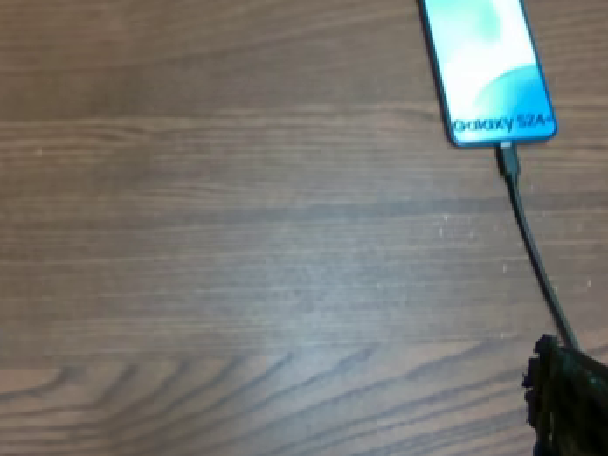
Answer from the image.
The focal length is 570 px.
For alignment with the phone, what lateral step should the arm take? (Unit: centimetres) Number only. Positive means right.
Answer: 15.9
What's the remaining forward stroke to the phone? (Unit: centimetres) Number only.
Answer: 31.3
